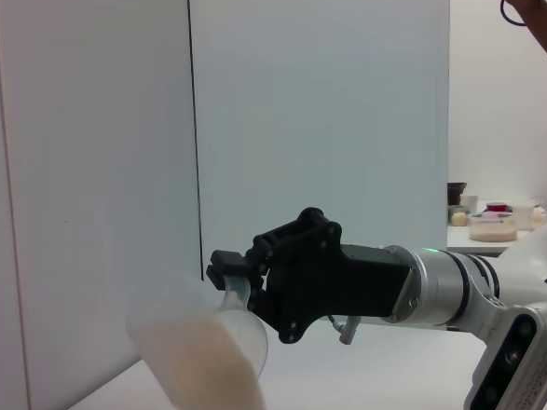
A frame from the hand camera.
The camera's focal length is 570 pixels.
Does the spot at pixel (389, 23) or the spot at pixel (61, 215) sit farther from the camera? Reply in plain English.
Depth comparison of the spot at pixel (389, 23) and the spot at pixel (61, 215): the farther is the spot at pixel (389, 23).
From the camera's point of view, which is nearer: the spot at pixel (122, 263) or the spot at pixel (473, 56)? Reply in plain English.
Of the spot at pixel (122, 263) and the spot at pixel (473, 56), the lower depth value goes to the spot at pixel (122, 263).
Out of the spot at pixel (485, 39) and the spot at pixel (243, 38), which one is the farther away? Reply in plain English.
Given the spot at pixel (485, 39) and the spot at pixel (243, 38), the farther one from the lens is the spot at pixel (485, 39).
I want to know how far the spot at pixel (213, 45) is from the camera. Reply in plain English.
The camera's distance to the spot at pixel (213, 45) comes out to 904 millimetres.
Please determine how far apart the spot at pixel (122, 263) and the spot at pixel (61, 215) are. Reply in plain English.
From the spot at pixel (122, 263) to the spot at pixel (61, 215) it is 135 millimetres.
